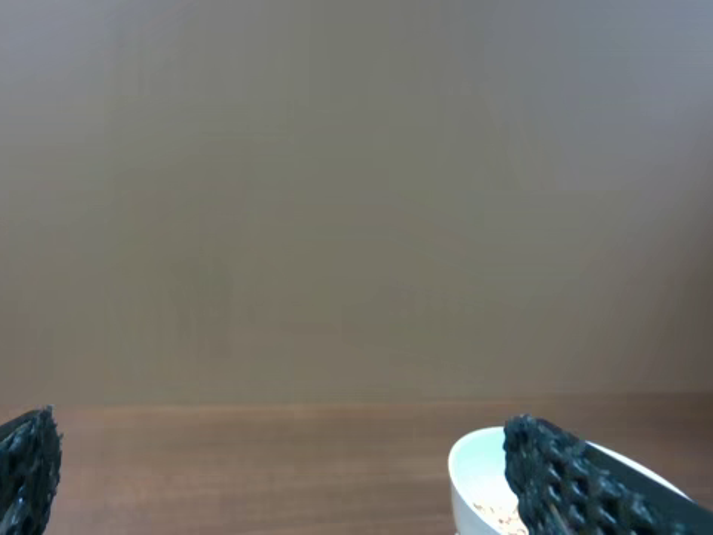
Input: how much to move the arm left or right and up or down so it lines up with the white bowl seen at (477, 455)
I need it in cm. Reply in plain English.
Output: The alignment correction needed for the white bowl seen at (477, 455) in the end effector's frame is 15.3 cm right and 24.6 cm down.
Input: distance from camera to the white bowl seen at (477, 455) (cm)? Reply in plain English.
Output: The white bowl seen at (477, 455) sits 40.3 cm from the camera.
